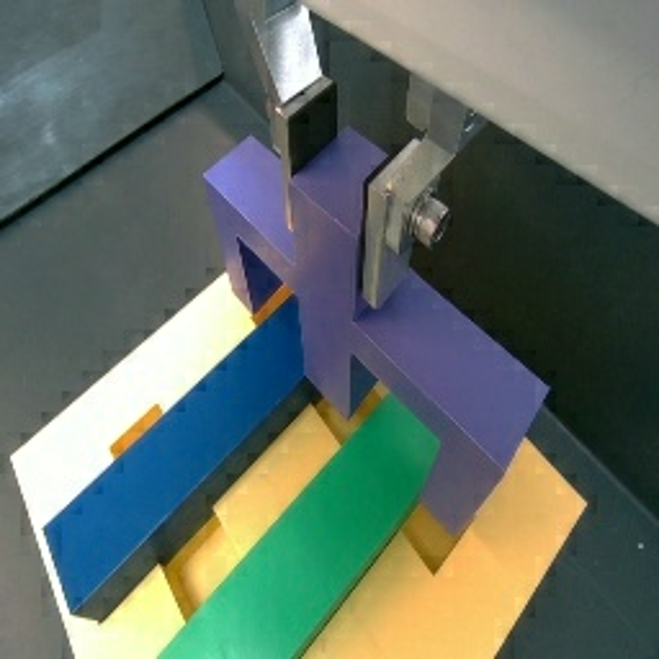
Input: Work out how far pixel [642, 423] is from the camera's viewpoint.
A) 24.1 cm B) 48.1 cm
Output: A) 24.1 cm
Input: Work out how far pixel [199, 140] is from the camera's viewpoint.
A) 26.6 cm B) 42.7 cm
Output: B) 42.7 cm
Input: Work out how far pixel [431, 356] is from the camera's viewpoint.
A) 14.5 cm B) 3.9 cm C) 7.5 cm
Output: A) 14.5 cm
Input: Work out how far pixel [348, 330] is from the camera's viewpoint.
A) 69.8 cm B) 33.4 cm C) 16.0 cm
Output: C) 16.0 cm
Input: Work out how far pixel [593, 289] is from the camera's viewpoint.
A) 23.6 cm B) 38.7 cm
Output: A) 23.6 cm
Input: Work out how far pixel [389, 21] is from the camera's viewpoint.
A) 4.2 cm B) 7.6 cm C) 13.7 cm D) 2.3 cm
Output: B) 7.6 cm
